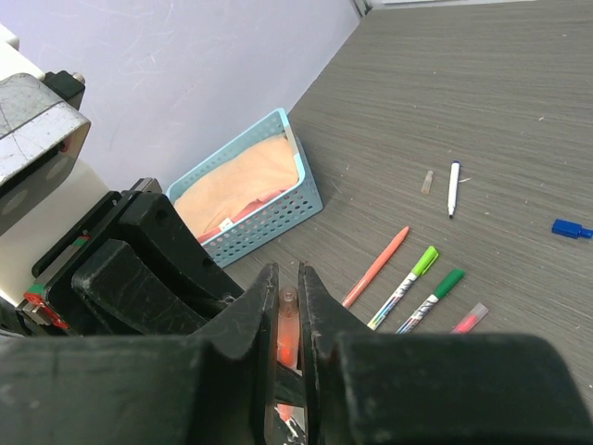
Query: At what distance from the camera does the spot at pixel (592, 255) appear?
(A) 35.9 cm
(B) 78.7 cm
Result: A
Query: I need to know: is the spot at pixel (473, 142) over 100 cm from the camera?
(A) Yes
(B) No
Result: B
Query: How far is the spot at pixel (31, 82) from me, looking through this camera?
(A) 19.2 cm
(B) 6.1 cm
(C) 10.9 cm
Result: C
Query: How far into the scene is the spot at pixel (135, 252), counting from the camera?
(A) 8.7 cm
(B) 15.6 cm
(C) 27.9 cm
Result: B
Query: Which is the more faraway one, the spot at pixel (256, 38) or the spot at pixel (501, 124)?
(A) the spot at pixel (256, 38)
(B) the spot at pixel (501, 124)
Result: A
